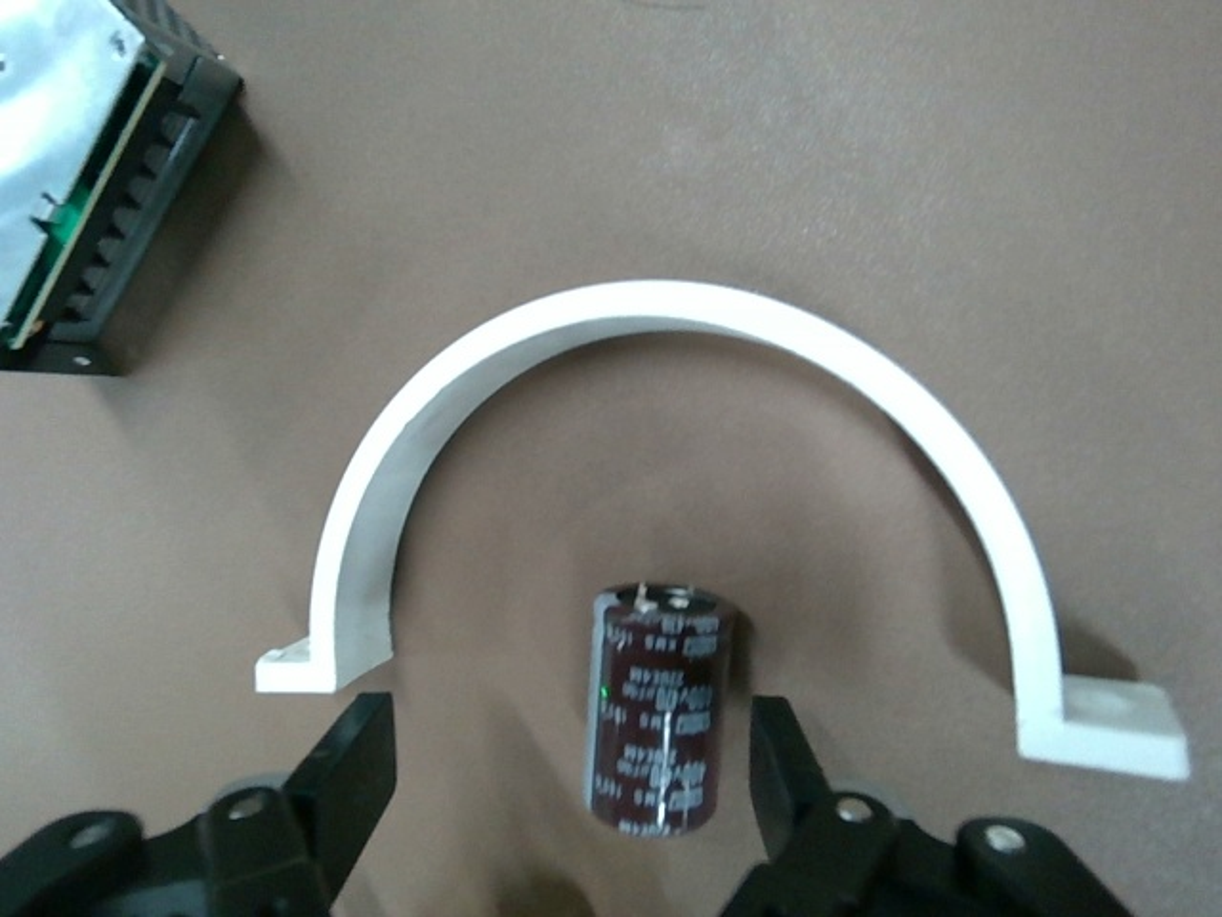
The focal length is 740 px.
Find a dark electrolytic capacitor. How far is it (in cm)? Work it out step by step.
Location: (659, 719)
Endpoints: (589, 705), (719, 714)
Size in the image = √((719 − 589)² + (714 − 705)²) = 130 px
Real size ≈ 2.7 cm
Distance = focal length × real size ÷ size in the image = 740 × 2.7 ÷ 130 = 15.4 cm
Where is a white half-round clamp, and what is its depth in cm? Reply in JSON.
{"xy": [671, 325], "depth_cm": 16.1}
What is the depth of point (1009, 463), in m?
0.148
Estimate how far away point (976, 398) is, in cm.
14.9
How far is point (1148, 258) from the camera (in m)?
0.137
